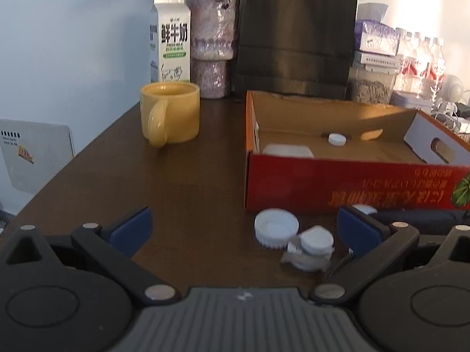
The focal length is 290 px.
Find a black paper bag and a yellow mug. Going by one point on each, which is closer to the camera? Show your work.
Black paper bag: pixel (298, 15), depth ≈ 59.0 cm
Yellow mug: pixel (169, 104), depth ≈ 40.7 cm
Compare the depths: 40.7 < 59.0
Closer to the camera: yellow mug
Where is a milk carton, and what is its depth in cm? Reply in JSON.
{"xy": [169, 29], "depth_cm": 54.9}
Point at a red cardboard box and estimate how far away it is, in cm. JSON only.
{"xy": [397, 174], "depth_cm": 27.4}
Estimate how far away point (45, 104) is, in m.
0.816
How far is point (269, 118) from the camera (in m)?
0.491
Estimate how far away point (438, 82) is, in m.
0.675
